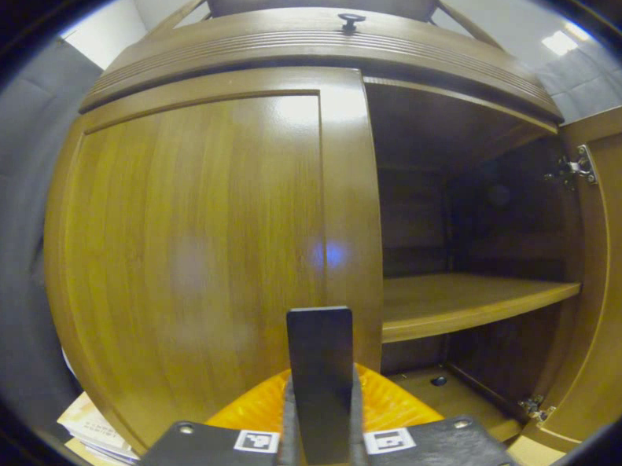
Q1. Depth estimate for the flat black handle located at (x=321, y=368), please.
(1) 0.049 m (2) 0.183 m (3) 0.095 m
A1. (3)

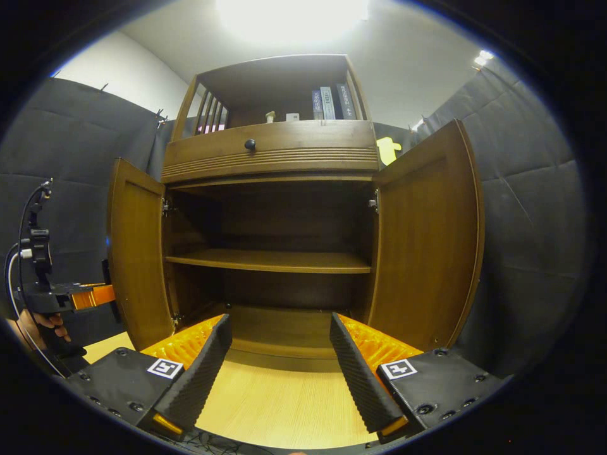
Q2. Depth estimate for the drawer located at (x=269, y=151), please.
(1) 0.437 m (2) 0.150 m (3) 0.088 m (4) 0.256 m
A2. (1)

